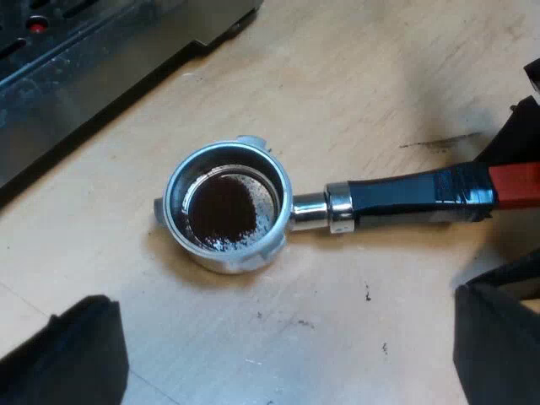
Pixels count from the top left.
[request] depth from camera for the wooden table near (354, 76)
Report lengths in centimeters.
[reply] 35.9cm
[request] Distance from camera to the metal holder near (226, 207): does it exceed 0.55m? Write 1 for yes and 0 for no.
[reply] 0
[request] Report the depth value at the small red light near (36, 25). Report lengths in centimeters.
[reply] 25.3cm
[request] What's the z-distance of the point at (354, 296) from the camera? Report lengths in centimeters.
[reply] 26.4cm
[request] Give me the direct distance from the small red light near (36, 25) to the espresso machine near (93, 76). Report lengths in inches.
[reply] 1.4in
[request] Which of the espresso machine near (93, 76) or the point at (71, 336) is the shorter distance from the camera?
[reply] the point at (71, 336)
